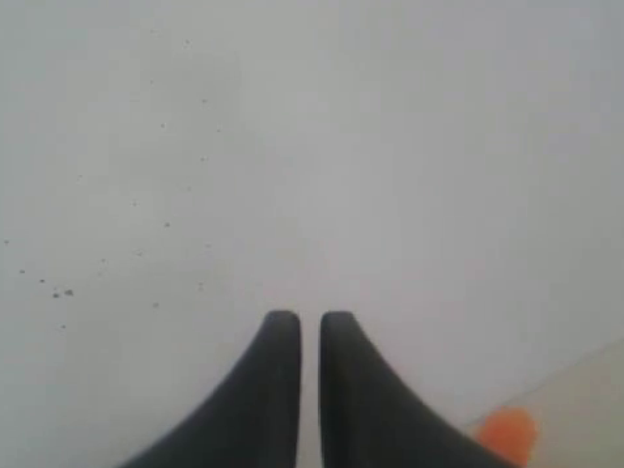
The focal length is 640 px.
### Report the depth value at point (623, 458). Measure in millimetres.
670 millimetres

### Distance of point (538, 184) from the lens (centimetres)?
67.8 centimetres

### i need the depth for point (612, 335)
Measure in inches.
30.1 inches

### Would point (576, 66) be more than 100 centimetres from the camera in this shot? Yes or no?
no

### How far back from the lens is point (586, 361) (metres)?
0.797 metres

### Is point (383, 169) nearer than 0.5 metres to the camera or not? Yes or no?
no

